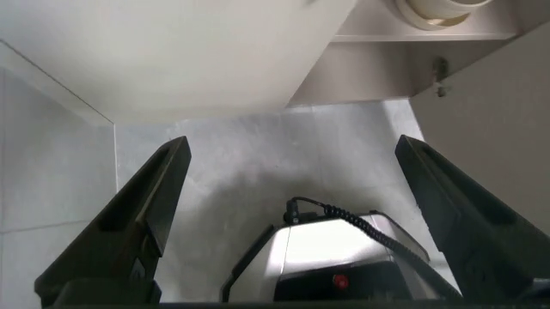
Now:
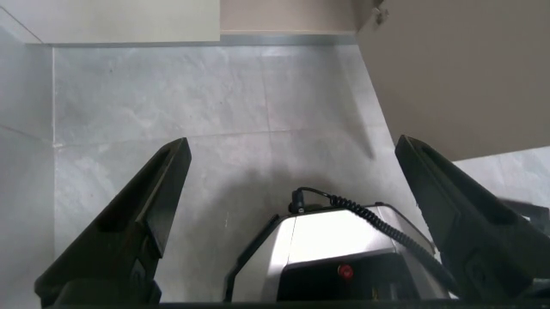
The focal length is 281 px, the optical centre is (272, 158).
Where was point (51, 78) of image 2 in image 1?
[113, 151]
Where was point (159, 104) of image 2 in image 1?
[218, 171]
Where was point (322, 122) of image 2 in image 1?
[374, 180]
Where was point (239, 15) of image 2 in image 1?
[304, 88]
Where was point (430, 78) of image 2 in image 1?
[502, 161]
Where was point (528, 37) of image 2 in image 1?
out of view
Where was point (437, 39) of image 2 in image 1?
[514, 130]
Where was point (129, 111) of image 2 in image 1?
[189, 179]
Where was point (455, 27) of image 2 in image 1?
[537, 124]
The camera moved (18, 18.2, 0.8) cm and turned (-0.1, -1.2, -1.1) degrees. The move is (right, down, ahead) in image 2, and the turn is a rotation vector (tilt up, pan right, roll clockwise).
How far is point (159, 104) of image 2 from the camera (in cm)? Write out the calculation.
In image 1: (218, 171)
Lens distortion: small
Corrected for the turn = (218, 171) rotated by (0.1, 1.2, 1.1) degrees = (224, 169)
Parallax in x = 224 - 159 = 65 px
Pixels from centre = 224 - 272 = -48 px
Depth = (focal length * move right - pixels from centre * move ahead) / parallax = (281 * 18 - (-48) * 0.8) / 65 = (5058 - (-38.4)) / 65 = 5096.4 / 65 = 78.4 cm
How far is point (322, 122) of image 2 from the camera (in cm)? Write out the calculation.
In image 1: (374, 180)
Lens distortion: small
Corrected for the turn = (374, 180) rotated by (0.1, 1.2, 1.1) degrees = (380, 182)
Parallax in y = 182 - 122 = 60 px
Pixels from centre = 182 - 158 = 24 px
Depth = (focal length * move down - pixels from centre * move ahead) / parallax = (281 * 18.2 - 24 * 0.8) / 60 = (5114.2 - 19.2) / 60 = 5095 / 60 = 84.9 cm
